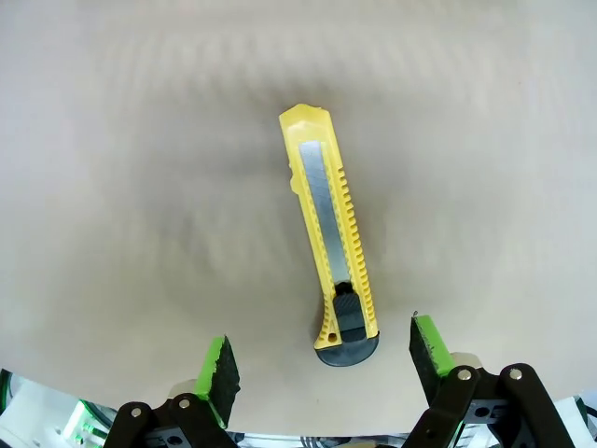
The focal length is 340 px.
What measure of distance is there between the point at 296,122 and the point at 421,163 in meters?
0.063

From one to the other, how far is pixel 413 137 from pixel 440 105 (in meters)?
0.021

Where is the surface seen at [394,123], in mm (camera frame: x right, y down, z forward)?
(45, -48, 148)

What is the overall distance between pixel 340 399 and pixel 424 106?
0.619 feet

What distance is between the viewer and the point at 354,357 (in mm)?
184

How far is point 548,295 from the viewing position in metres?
0.179

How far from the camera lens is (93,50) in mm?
138

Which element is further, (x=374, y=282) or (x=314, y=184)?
(x=374, y=282)

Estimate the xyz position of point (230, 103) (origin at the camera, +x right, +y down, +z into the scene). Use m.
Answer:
(-0.031, -0.057, 0.148)

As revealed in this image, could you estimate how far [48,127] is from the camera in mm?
152

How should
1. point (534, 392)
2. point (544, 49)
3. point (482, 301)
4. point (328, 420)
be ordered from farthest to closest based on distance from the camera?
1. point (328, 420)
2. point (482, 301)
3. point (544, 49)
4. point (534, 392)

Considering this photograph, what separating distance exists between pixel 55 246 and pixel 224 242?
0.386ft

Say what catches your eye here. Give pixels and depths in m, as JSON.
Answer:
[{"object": "table", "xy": [122, 188], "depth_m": 0.164}, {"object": "knife", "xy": [330, 259], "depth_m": 0.164}]

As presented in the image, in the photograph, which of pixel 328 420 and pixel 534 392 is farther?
pixel 328 420

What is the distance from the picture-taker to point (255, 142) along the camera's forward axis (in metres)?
0.154

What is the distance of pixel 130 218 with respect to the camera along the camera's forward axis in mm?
169

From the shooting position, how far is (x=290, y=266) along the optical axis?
0.575 ft

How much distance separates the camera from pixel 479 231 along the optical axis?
0.541 ft
